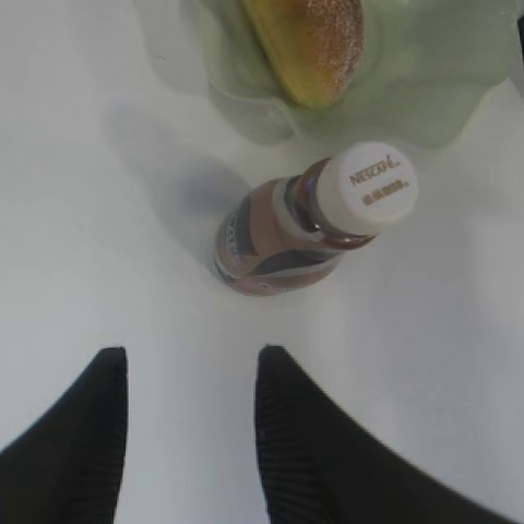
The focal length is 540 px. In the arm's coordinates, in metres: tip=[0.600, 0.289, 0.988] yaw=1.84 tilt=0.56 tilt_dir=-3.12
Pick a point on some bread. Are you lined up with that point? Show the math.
Bread: at (311, 38)
Spot straight below the gripper: (132, 354)
Error right in the image ≈ 0.096 m
Error up in the image ≈ 0.184 m
Image right, in the arm's axes = (cos(yaw), sin(yaw)) = (cos(1.84), sin(1.84)) = (-0.266, 0.964)
Image up, in the arm's axes = (-sin(yaw), cos(yaw)) = (-0.964, -0.266)
Move = error right × image right + error up × image up = 0.096 × (-0.266, 0.964) + 0.184 × (-0.964, -0.266) = (-0.203, 0.044) m
Goal = tip + move = (0.600, 0.289) + (-0.203, 0.044) = (0.397, 0.333) m
Distance to move = √((-0.203)² + 0.044²) = 0.208 m
Lined up (within 0.02 m)? 0.208 ≥ 0.02, so no
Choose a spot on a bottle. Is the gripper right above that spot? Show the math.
Bottle: at (287, 235)
Spot straight below the gripper: (132, 354)
Error right in the image ≈ 0.059 m
Error up in the image ≈ 0.055 m
Image right, in the arm's axes = (cos(yaw), sin(yaw)) = (cos(1.84), sin(1.84)) = (-0.266, 0.964)
Image up, in the arm's axes = (-sin(yaw), cos(yaw)) = (-0.964, -0.266)
Move = error right × image right + error up × image up = 0.059 × (-0.266, 0.964) + 0.055 × (-0.964, -0.266) = (-0.069, 0.042) m
Goal = tip + move = (0.600, 0.289) + (-0.069, 0.042) = (0.531, 0.331) m
Distance to move = √((-0.069)² + 0.042²) = 0.081 m
Lined up (within 0.02 m)? 0.081 ≥ 0.02, so no
